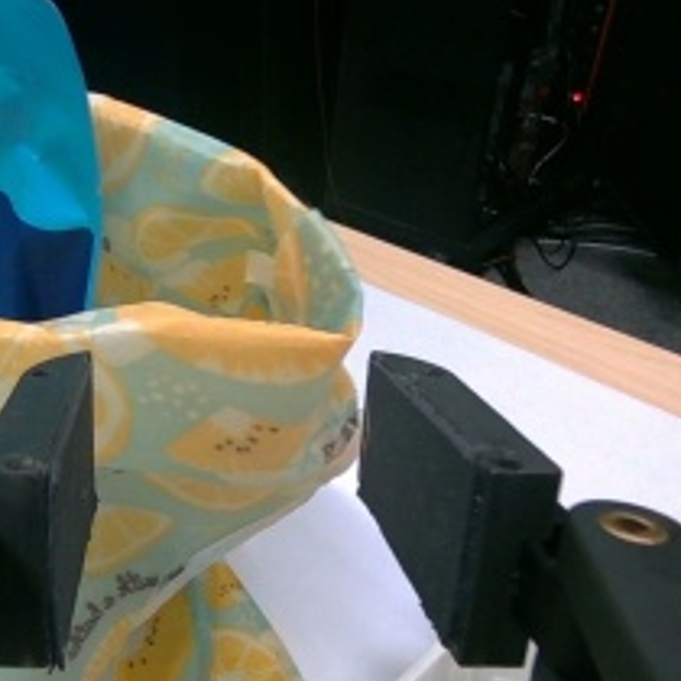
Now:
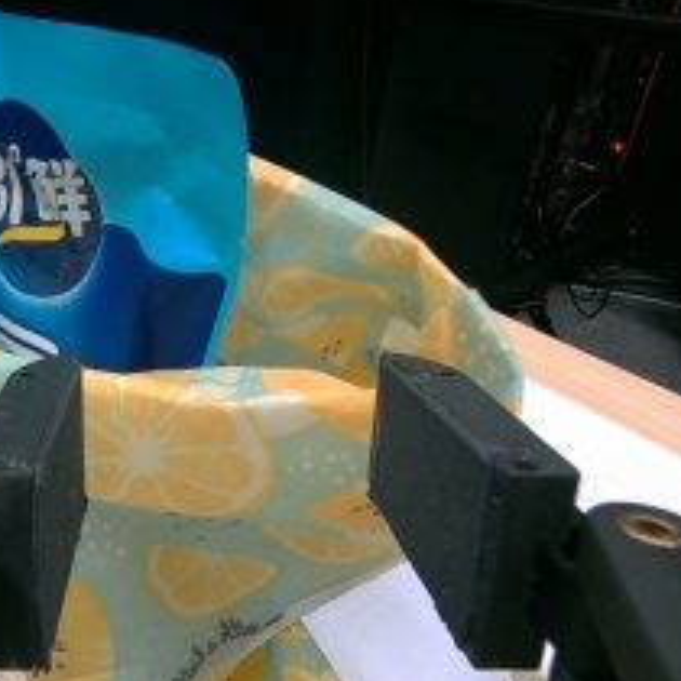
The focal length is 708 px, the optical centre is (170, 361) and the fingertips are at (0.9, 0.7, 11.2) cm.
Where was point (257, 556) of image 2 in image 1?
[146, 506]
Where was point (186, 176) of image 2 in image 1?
[44, 128]
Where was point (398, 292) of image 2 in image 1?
[260, 225]
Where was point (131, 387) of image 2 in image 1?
out of view
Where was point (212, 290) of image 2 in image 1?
[84, 244]
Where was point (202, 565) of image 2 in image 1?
[97, 520]
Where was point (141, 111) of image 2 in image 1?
out of view
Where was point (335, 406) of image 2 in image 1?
[171, 333]
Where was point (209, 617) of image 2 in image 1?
[104, 572]
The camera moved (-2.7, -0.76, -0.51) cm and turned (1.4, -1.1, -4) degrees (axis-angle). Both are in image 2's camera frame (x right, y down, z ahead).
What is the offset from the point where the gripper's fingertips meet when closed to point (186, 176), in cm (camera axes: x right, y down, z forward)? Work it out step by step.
In image 1: (44, 128)
Lens distortion: small
With the camera's turn undone = (44, 128) rotated by (-1.4, 1.1, 4) degrees = (75, 140)
Parallax in x = 75 - 186 = -111 px
Pixels from centre = 75 - 170 = -95 px
Depth = (focal length · move right - pixels from centre · move ahead) / parallax = (708 · (-2.7) - (-95) · (-0.51)) / (-111) = (-1911.6 - 48.45) / (-111) = -1960.05 / (-111) = 17.7 cm
Right of the camera = (x - centre x) · depth / focal length = (186 - 170) · 17.7 / 708 = 0.4 cm
Down from the camera = (y - centre y) · depth / focal length = (176 - 361) · 17.7 / 708 = -4.6 cm
Offset = (right, down, depth) - fingertips = (0.4, -4.6, 17.7) - (0.9, 0.7, 11.2) = (-0.5, -5.3, 6.5) cm
If I closed now, would that point be between the fingertips? no
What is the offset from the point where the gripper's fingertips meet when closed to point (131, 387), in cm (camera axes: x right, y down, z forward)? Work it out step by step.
In image 1: out of view, so can't triangulate
Depth ≈ 14.4 cm
Right of the camera = (x - centre x) · depth / focal length = (131 - 170) · 14.4 / 708 = -0.8 cm
Down from the camera = (y - centre y) · depth / focal length = (387 - 361) · 14.4 / 708 = 0.5 cm
Offset = (right, down, depth) - fingertips = (-0.8, 0.5, 14.4) - (0.9, 0.7, 11.2) = (-1.7, -0.2, 3.2) cm
If I closed now, would that point be between the fingertips? no
